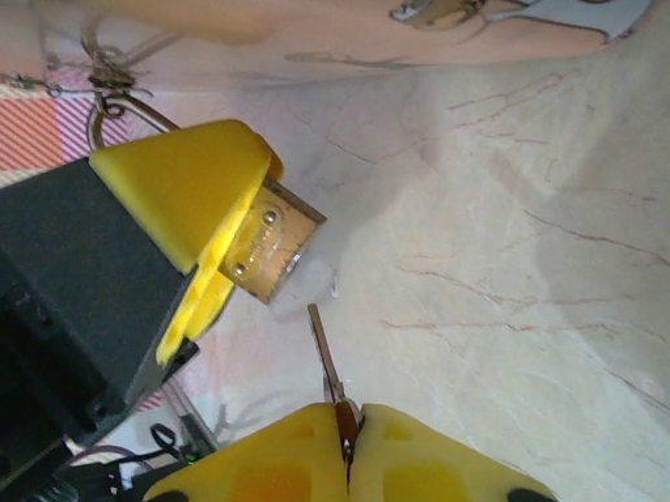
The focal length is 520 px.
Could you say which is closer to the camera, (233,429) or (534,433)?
(534,433)

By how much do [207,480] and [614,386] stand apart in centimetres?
7.3

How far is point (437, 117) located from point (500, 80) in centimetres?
2.1

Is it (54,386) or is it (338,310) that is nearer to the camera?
(54,386)

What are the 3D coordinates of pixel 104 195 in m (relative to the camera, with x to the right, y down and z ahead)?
(-0.052, -0.013, 0.115)

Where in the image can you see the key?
(325, 357)

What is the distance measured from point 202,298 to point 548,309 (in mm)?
89

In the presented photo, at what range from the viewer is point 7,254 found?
119 mm

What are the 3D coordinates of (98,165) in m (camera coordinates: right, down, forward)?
(-0.053, -0.019, 0.114)

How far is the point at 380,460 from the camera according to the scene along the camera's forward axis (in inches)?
2.82

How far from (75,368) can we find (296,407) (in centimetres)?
13.3

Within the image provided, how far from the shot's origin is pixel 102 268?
0.118 m

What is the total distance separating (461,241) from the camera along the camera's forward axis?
4.88 inches

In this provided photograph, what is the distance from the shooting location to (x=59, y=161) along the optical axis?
657 mm

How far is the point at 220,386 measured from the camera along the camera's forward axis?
381 millimetres

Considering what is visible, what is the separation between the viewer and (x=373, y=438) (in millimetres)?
78

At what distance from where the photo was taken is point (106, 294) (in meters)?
0.119
